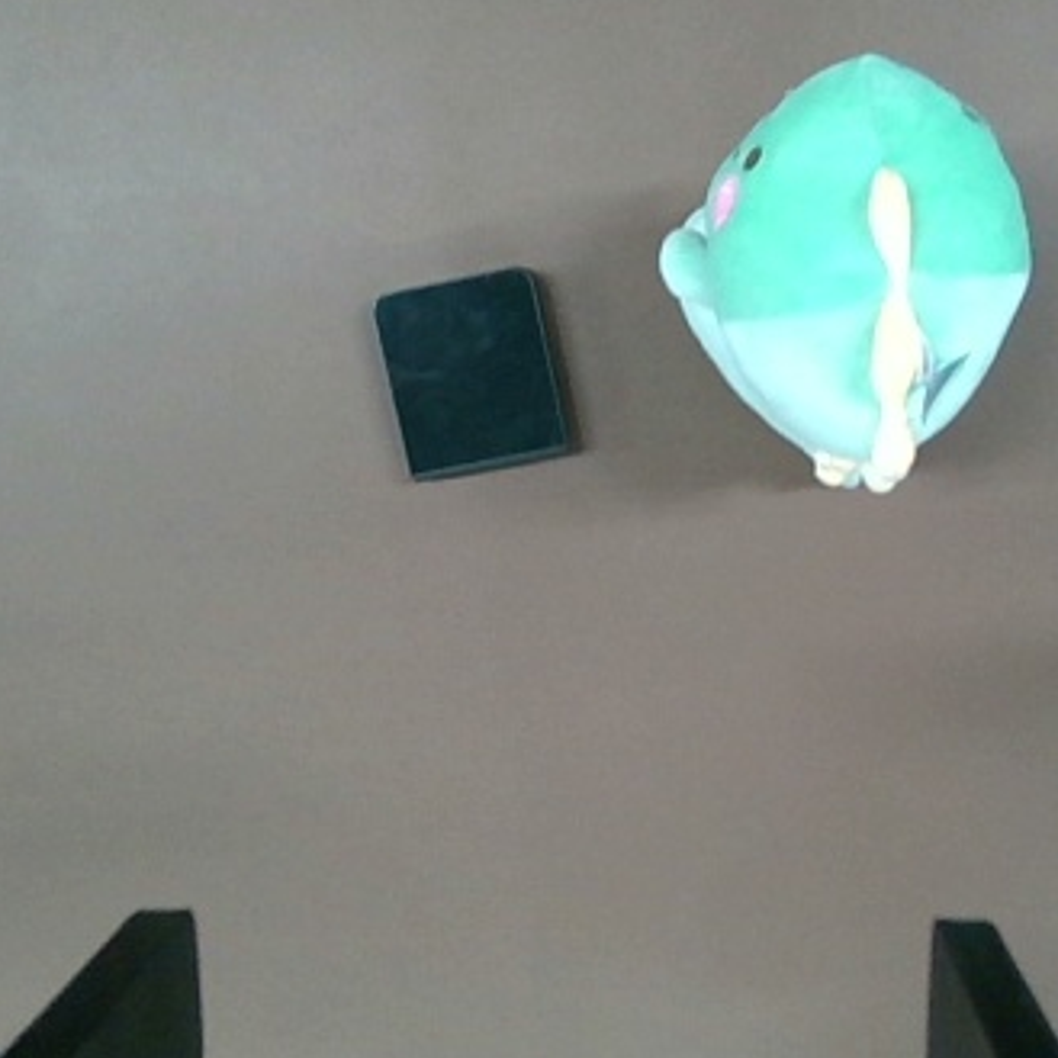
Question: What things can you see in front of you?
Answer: I can see a green and light blue plush toy, a dark rectangular block-like object, and two dark gripper fingers at the bottom edge.

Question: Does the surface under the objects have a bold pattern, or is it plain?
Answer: The surface is a plain greyish brown with no bold pattern.

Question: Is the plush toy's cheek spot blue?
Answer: No, it's pink.

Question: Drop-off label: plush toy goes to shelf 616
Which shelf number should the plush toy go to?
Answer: Shelf 616.

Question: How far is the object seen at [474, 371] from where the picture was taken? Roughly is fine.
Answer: about 547 millimeters

